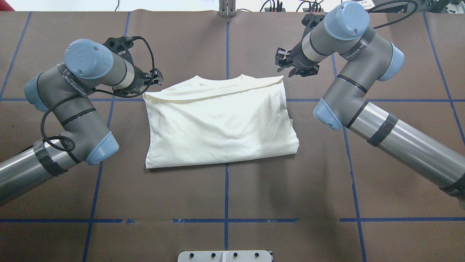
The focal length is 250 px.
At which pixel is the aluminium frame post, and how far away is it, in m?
(227, 8), 0.991 m
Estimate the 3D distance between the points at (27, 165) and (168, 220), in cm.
39.0
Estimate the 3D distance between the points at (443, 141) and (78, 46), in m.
1.08
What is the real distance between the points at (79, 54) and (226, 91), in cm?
48.8
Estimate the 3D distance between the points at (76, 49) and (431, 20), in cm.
126.5
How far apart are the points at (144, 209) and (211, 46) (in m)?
0.63
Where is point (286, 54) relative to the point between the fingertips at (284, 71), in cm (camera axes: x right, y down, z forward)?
-1.6, -2.5, -11.0
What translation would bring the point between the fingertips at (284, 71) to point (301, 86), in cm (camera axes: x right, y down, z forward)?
8.2, 2.9, 10.3
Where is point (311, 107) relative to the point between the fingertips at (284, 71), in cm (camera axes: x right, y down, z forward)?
10.7, 11.0, 7.0
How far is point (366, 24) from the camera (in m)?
0.50
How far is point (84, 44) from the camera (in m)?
0.49
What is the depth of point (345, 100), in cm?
55.7
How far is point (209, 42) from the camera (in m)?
0.98
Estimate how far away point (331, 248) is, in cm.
73.3
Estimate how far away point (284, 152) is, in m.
0.82
